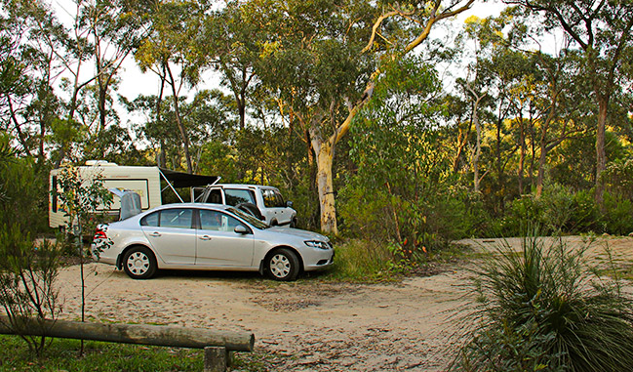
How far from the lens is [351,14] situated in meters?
21.8

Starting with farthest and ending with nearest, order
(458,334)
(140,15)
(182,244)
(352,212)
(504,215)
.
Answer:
(140,15), (504,215), (352,212), (182,244), (458,334)

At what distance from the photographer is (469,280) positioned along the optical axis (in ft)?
14.2

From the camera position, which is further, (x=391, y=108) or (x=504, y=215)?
(x=504, y=215)

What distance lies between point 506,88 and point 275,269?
30432 mm

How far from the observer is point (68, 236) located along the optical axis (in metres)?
5.62

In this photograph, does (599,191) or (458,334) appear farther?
(599,191)

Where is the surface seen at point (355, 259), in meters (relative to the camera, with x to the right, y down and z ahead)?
(0.77, 1.45, 11.25)

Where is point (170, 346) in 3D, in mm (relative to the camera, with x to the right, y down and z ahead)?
(-1349, 1474, 5172)

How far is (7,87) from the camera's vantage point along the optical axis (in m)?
4.41

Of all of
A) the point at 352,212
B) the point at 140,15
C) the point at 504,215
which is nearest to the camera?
the point at 352,212

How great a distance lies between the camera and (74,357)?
5.42 m

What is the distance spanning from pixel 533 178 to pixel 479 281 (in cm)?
3883

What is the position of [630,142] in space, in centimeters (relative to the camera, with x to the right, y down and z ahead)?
(2101, -294, 3834)

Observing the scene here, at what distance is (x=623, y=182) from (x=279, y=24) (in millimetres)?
16070

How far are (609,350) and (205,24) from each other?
1874cm

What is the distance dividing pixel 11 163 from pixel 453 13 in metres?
18.7

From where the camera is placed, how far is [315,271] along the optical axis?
11.2 m

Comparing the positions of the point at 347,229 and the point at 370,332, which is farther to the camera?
the point at 347,229

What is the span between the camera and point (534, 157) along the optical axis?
4478 centimetres

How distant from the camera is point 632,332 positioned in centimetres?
360

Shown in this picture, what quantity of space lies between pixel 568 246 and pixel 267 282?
21.8ft

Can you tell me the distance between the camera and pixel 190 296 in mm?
8841
